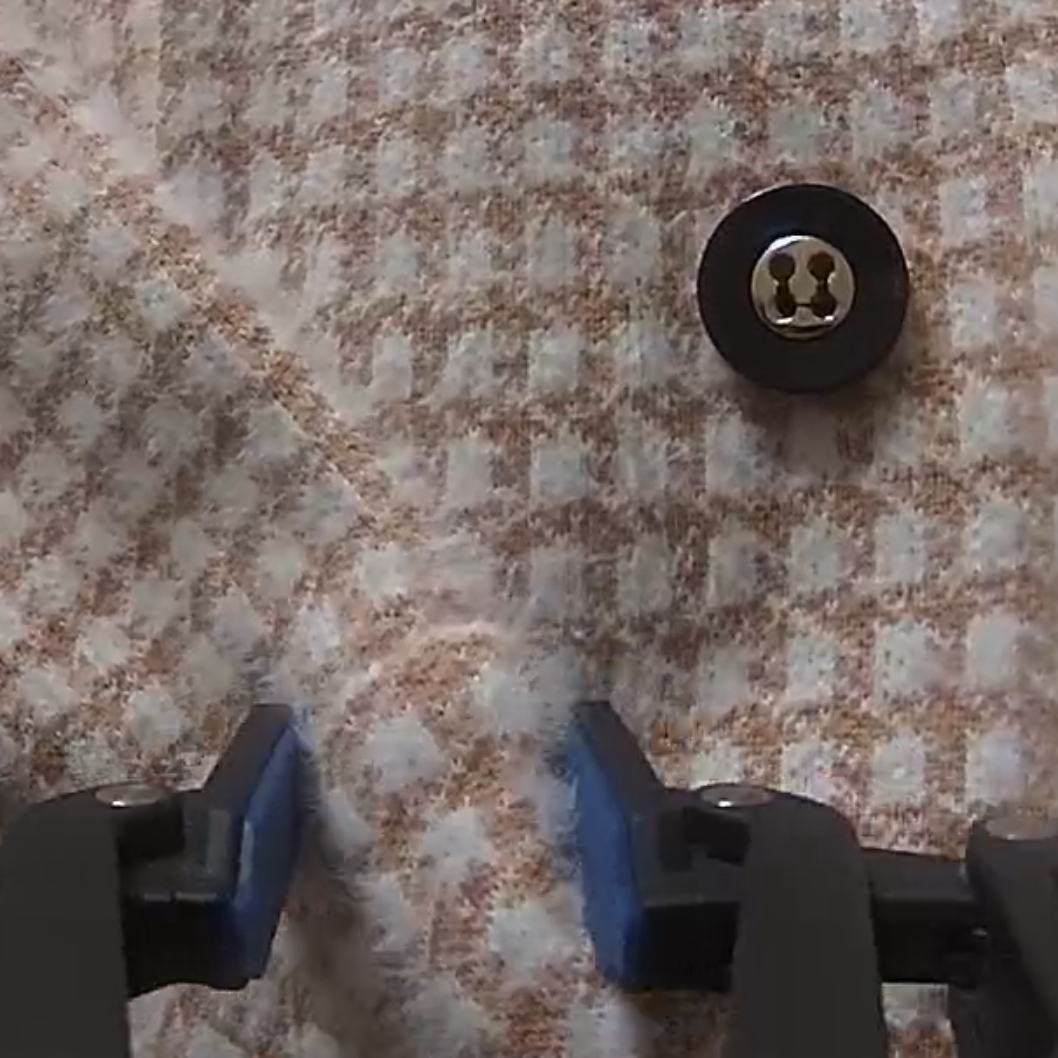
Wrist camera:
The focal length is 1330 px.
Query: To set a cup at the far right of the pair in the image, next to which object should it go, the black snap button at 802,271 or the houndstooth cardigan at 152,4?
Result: the black snap button
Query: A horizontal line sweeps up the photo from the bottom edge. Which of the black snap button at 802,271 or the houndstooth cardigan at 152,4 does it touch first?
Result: the black snap button
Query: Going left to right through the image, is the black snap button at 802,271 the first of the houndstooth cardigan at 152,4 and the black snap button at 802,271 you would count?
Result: no
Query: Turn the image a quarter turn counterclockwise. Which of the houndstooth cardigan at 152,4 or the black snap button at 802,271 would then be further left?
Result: the houndstooth cardigan
